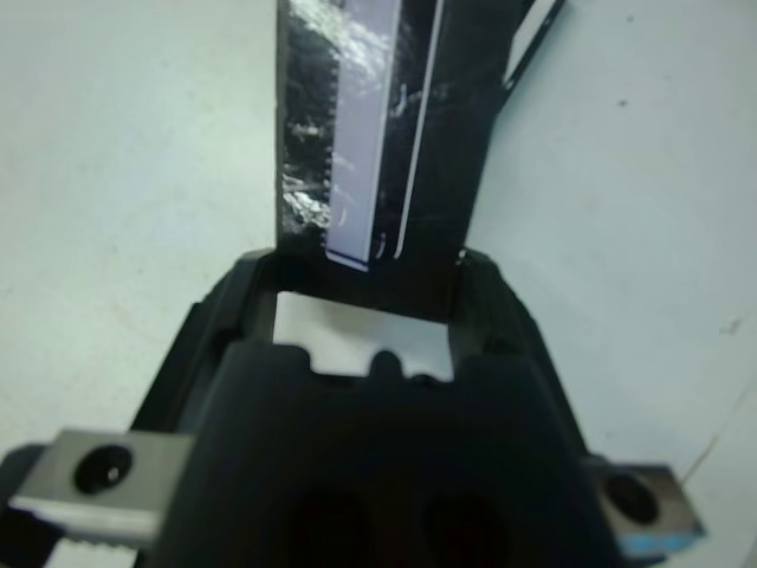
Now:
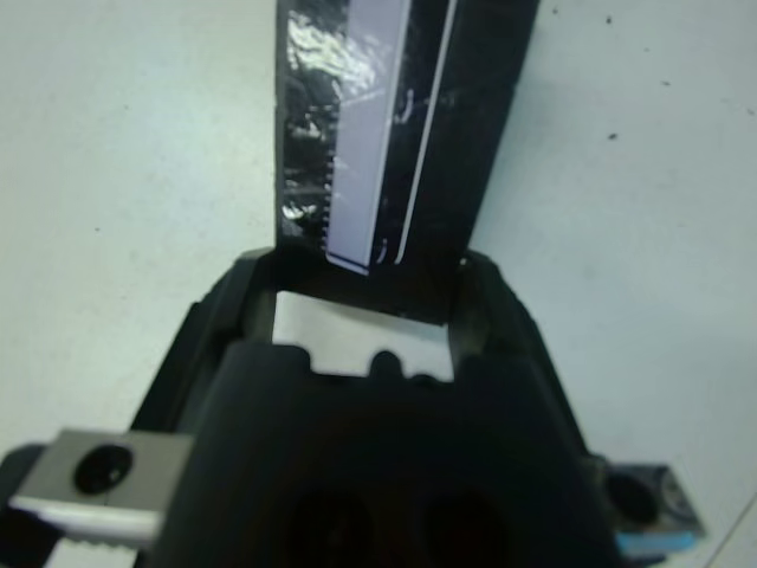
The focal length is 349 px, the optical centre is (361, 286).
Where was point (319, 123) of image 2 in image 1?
moved
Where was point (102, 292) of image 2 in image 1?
[193, 99]
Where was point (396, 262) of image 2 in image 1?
moved
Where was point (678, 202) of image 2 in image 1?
[689, 164]
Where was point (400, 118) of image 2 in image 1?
moved
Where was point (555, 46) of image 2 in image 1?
[614, 23]
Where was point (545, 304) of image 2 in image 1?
[571, 213]
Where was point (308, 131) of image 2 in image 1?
moved
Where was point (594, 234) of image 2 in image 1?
[620, 169]
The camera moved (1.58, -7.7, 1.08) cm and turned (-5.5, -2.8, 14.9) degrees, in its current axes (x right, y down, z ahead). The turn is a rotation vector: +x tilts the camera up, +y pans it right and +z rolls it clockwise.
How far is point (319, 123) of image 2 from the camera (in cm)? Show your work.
Match in image 1: it moved, so can't triangulate
Estimated depth ≈ 9.1 cm
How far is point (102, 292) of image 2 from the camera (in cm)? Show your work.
Match in image 1: (193, 99)
Lens distortion: small
Corrected for the turn = (193, 99) rotated by (5.5, 2.8, -14.9) degrees = (158, 109)
Disparity in y = 109 - 292 = -183 px
Pixels from centre = 109 - 286 = -177 px
Depth = (focal length * move down - pixels from centre * move ahead) / disparity = (349 * (-7.7) - (-177) * 1.08) / (-183) = (-2687.3 - (-191.16)) / (-183) = -2496.14 / (-183) = 13.6 cm
